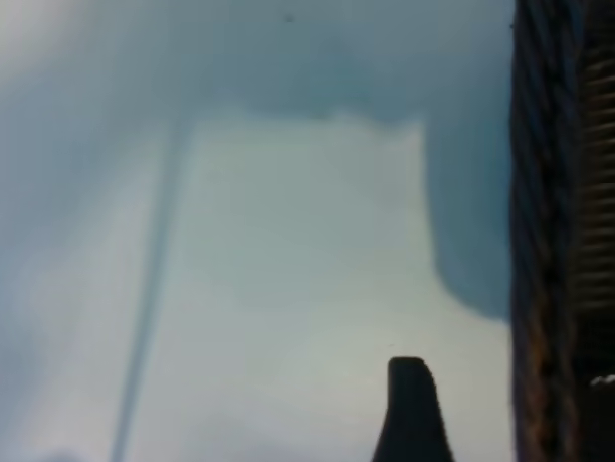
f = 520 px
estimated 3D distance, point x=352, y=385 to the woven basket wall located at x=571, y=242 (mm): 115
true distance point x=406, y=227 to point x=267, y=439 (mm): 120
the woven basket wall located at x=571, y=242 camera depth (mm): 219
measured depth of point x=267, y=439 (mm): 251
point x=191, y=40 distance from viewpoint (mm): 217
